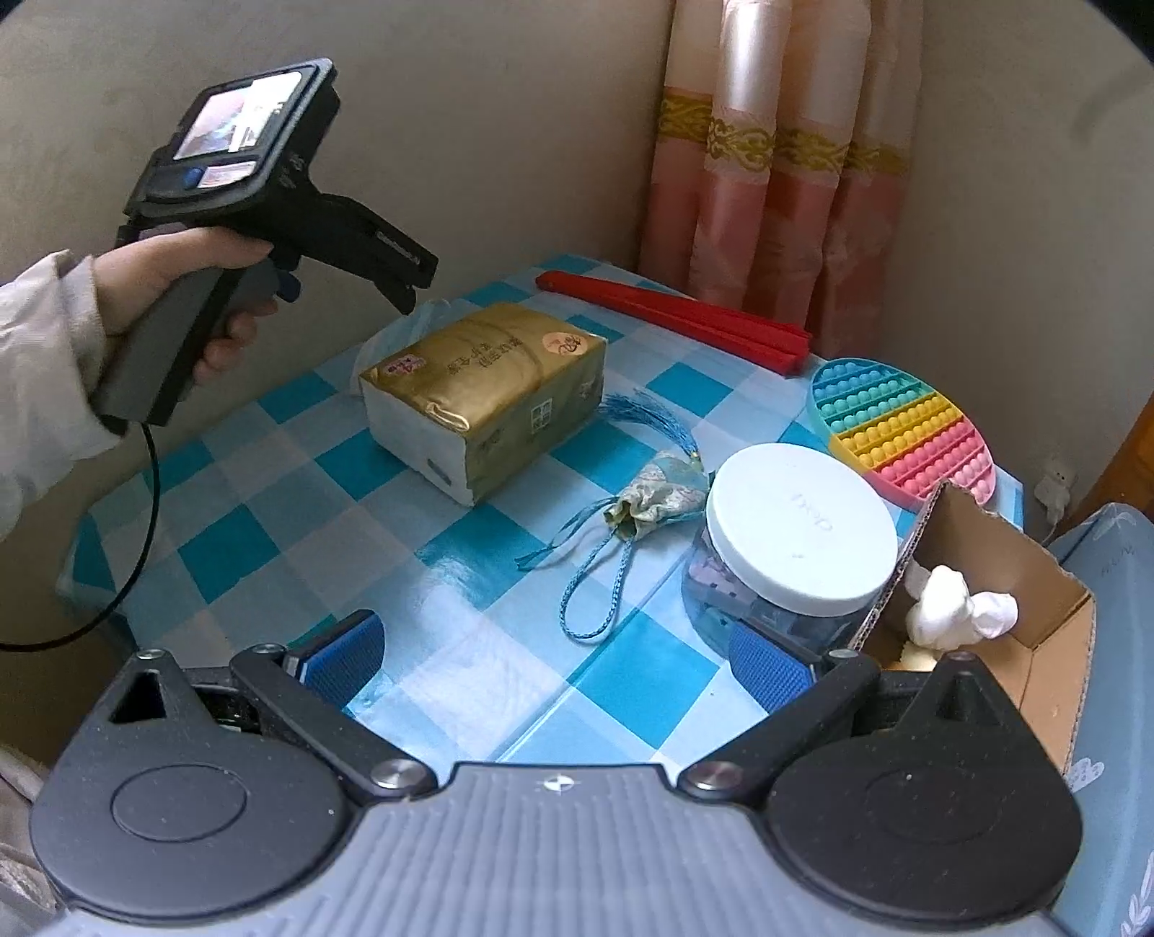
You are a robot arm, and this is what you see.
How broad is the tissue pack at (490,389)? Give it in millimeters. About 147 mm.
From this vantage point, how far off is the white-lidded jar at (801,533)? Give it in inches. It's roughly 8.9 in from the lens.
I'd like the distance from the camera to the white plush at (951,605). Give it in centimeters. The white plush at (951,605) sits about 21.8 cm away.
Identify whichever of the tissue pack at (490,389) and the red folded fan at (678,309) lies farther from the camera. The red folded fan.
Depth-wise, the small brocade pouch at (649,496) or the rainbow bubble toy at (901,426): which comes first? Looks like the small brocade pouch.
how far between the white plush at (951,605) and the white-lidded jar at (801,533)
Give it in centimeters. Approximately 10.0 cm.
